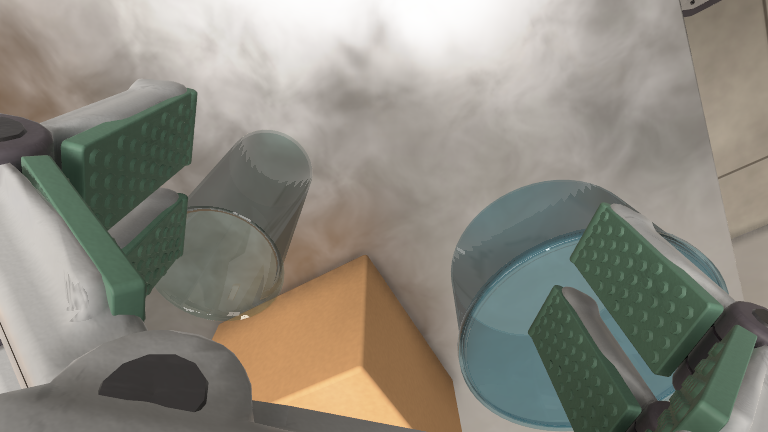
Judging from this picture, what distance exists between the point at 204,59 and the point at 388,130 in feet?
0.557

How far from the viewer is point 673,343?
0.299 ft

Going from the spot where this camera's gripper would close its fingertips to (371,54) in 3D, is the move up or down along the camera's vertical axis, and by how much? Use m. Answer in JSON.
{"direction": "up", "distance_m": 0.141}

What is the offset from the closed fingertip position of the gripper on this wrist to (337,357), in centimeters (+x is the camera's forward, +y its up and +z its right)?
(22.3, -11.0, -3.8)

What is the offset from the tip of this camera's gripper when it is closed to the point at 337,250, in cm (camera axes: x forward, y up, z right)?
(33.9, -3.3, -5.0)

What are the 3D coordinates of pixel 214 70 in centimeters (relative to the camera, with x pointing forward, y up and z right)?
(38.1, 12.6, -14.7)

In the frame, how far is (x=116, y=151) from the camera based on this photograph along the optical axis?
8.0 centimetres

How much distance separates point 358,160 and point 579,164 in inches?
8.39

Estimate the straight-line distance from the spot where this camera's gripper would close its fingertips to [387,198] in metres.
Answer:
0.312

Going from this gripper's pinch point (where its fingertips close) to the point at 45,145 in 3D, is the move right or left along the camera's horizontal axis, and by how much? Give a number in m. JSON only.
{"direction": "left", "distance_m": 0.052}

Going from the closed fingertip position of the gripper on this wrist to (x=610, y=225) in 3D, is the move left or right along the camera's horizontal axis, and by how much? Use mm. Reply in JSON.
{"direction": "right", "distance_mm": 61}

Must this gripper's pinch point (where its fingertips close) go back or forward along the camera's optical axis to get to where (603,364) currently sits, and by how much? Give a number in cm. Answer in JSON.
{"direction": "back", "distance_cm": 2.0}

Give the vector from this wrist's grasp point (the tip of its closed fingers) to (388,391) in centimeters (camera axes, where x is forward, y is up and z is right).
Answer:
(22.5, -13.8, 0.3)

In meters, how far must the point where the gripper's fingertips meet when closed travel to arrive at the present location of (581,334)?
0.061

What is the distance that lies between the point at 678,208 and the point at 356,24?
1.201ft

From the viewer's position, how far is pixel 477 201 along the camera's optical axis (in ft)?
1.452

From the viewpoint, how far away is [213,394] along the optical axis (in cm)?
3.8

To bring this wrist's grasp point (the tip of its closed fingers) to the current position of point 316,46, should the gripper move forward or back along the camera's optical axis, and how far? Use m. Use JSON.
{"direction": "forward", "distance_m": 0.244}

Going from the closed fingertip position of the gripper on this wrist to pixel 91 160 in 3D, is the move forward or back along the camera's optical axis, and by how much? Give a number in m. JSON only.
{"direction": "back", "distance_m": 0.056}

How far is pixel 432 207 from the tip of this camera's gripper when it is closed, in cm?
32.0
